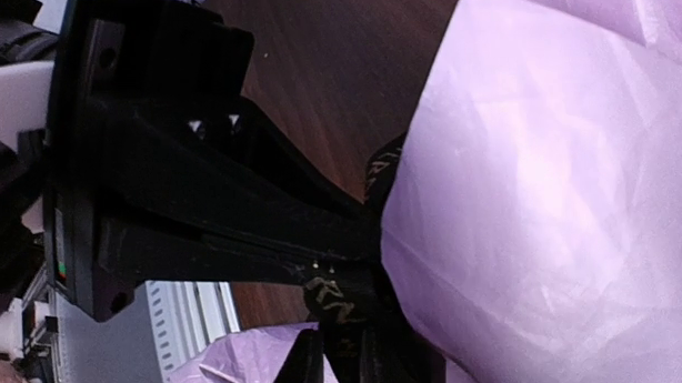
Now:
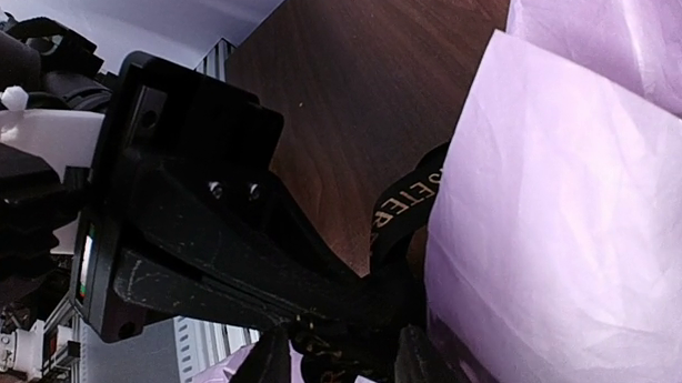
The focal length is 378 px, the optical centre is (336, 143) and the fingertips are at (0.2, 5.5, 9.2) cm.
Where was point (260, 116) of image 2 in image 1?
[228, 37]
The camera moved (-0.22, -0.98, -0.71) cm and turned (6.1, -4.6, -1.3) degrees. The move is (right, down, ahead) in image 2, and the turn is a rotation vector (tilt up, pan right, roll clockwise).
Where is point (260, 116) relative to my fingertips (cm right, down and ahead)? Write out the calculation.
Same point in image 1: (228, 37)
Lens distortion: too large to triangulate
Depth by eye ~ 14.4 cm
Right of the camera = (x - centre x) * depth / focal length = (260 - 336) * 14.4 / 378 = -2.9 cm
Down from the camera = (y - centre y) * depth / focal length = (116 - 143) * 14.4 / 378 = -1.0 cm
Offset = (right, down, depth) - fingertips = (-2.9, -1.0, 14.4) - (0.2, 5.5, 9.2) = (-3.1, -6.5, 5.2) cm
Between the fingers? no
